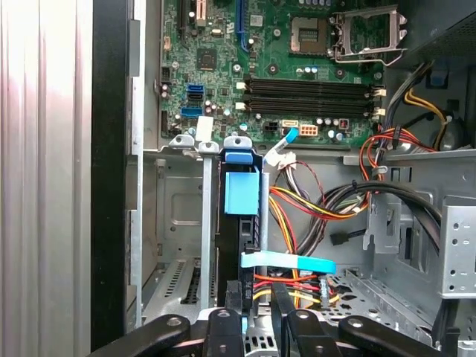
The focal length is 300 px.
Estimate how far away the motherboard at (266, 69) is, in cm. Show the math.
Actual size ≈ 24.2 cm
Edges: (162, 65), (382, 74)
Size in the image = √((382 - 162)² + (74 - 65)²) = 220 px
Depth = focal length · actual size / size in the image = 300 · 24.2 / 220 = 33.0 cm
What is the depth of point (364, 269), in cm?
34.9
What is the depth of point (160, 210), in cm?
33.4
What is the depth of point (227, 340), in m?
0.09
